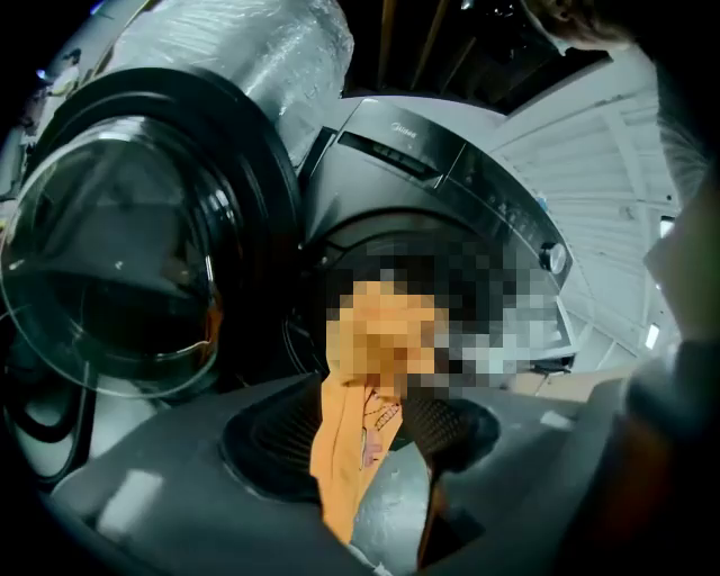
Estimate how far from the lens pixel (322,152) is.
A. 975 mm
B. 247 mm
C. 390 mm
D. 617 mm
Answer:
B
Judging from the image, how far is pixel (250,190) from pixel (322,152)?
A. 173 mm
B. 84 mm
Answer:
A
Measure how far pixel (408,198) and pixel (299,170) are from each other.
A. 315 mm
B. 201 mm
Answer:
B
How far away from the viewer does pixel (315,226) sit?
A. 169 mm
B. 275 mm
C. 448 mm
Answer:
B
